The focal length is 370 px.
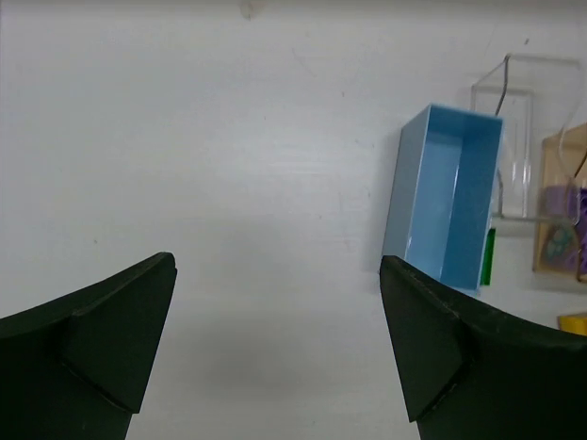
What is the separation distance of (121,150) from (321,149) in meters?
0.214

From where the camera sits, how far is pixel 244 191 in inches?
15.59

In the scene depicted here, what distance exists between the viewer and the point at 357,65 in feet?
1.345

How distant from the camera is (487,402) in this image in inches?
2.70

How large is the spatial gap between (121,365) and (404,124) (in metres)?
0.381

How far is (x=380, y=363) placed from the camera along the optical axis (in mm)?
399

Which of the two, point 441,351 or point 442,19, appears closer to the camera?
point 441,351

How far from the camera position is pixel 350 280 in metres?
0.401

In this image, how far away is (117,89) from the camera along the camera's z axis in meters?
0.390

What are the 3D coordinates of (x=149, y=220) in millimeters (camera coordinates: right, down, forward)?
(-152, 1, 388)

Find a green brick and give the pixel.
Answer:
(489, 258)

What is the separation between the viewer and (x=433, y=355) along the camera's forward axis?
94 millimetres

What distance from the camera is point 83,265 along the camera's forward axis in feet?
1.251

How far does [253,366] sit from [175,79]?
0.318m

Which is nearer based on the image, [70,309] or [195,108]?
[70,309]

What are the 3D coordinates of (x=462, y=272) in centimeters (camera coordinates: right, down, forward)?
(16.6, 5.2, 36.5)

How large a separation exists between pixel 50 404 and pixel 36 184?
0.385 meters

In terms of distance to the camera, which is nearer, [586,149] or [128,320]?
[128,320]
